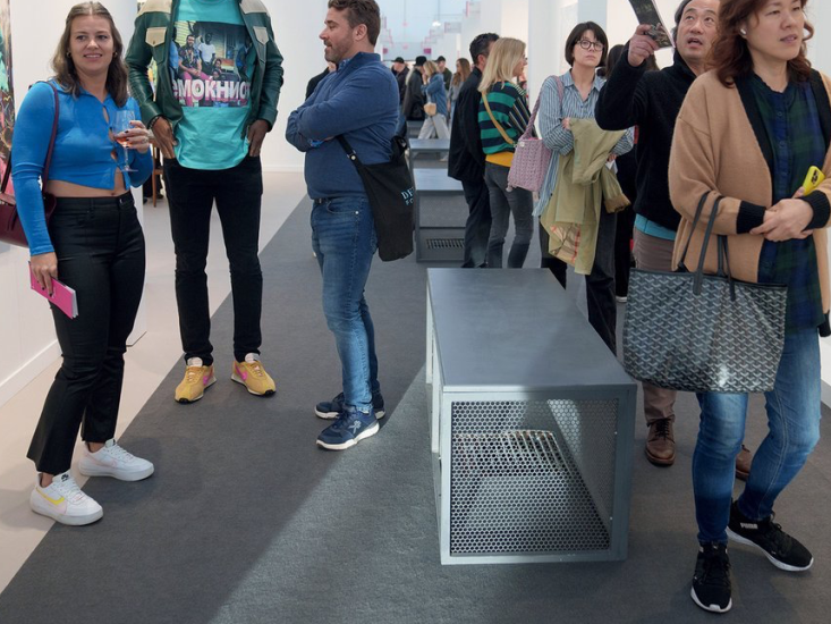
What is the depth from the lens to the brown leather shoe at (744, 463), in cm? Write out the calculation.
Edge pixels: (746, 446), (739, 480)
Physical span parallel to the image plane ≈ 11.5 cm
Span in the image = √((746 − 739)² + (480 − 446)²) = 35 px
Focal length ≈ 970 px
Depth = focal length × physical span / span in the image = 970 × 11.5 / 35 = 318.7 cm
